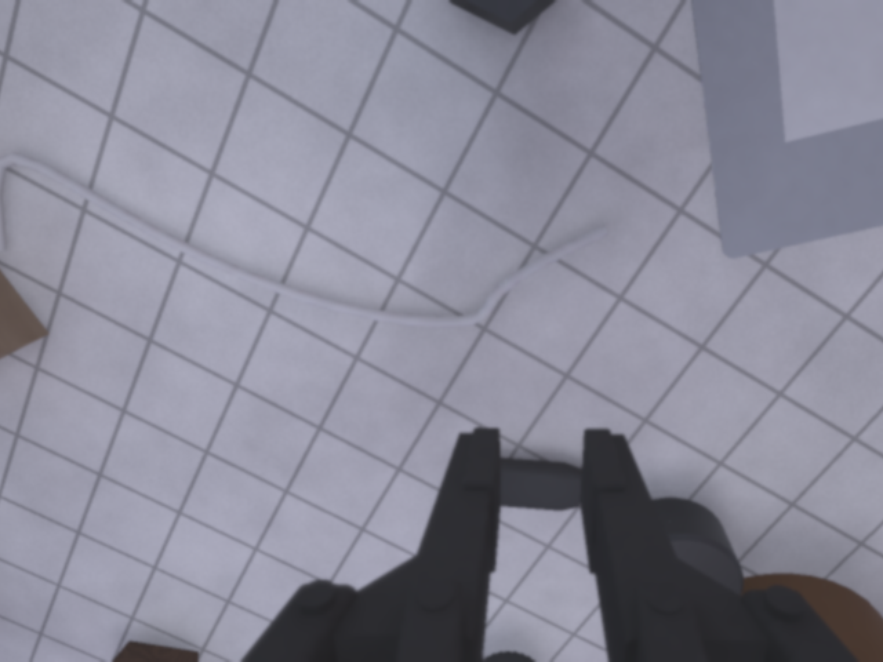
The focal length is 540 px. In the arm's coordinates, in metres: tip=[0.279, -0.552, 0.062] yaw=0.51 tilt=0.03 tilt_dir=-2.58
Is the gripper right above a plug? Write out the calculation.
Plug: at (540, 484)
Where the gripper would land: (544, 356)
Offset right in the picture ~ 0.000 m
Offset up in the picture ~ -0.043 m
Picture right, in the arm's axes = (cos(yaw), sin(yaw)) = (cos(0.51), sin(0.51)) = (0.873, 0.488)
Picture up, in the arm's axes = (-sin(yaw), cos(yaw)) = (-0.488, 0.873)
Move = offset right * picture right + offset up * picture up = 0.000 * (0.873, 0.488) + (-0.043) * (-0.488, 0.873) = (0.021, -0.038) m
Target = tip + move = (0.279, -0.552) + (0.021, -0.038) = (0.300, -0.590) m
Length of the move = sqrt(0.021**2 + (-0.038)**2) = 0.043 m
Lined up (within 0.02 m)? 0.043 >= 0.02, so no
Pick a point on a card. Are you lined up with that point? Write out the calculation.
Card: at (807, 117)
Where the gripper would land: (544, 356)
Offset right in the picture ~ 0.070 m
Offset up in the picture ~ 0.071 m
Picture right, in the arm's axes = (cos(yaw), sin(yaw)) = (cos(0.51), sin(0.51)) = (0.873, 0.488)
Picture up, in the arm's axes = (-sin(yaw), cos(yaw)) = (-0.488, 0.873)
Move = offset right * picture right + offset up * picture up = 0.070 * (0.873, 0.488) + 0.071 * (-0.488, 0.873) = (0.026, 0.096) m
Target = tip + move = (0.279, -0.552) + (0.026, 0.096) = (0.305, -0.456) m
Length of the move = sqrt(0.026**2 + 0.096**2) = 0.099 m
Lined up (within 0.02 m)? 0.099 >= 0.02, so no
